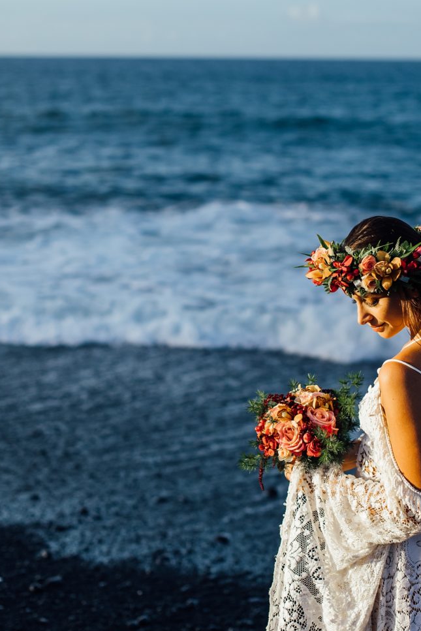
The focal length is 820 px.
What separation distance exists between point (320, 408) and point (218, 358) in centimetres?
597

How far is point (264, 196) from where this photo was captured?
19057mm

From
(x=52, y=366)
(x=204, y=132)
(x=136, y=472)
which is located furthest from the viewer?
(x=204, y=132)

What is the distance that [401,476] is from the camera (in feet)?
7.96

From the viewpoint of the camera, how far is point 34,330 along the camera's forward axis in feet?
30.6

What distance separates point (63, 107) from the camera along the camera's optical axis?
129 feet

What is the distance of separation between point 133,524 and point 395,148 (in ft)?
79.3

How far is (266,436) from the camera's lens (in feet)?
8.77

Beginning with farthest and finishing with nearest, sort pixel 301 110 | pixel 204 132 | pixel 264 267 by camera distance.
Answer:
pixel 301 110 > pixel 204 132 > pixel 264 267

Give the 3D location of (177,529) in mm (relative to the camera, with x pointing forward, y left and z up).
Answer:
(5431, 212, -1407)

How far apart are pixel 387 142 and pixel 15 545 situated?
26.0 metres

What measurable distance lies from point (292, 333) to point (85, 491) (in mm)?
3858

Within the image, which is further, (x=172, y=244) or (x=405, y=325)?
(x=172, y=244)

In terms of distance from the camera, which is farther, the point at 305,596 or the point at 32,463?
the point at 32,463

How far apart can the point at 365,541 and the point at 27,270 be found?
985 cm

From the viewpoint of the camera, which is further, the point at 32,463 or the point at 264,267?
the point at 264,267

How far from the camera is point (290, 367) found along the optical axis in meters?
8.33

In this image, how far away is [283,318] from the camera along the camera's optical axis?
31.1 ft

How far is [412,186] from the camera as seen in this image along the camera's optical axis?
20615 millimetres

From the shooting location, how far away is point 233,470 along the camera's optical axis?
614cm

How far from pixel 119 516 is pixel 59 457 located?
1008mm

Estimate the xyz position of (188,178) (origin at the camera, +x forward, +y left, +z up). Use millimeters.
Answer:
(21211, 553, 3551)

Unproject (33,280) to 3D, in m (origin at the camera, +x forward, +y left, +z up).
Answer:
(11.19, 2.38, 0.47)
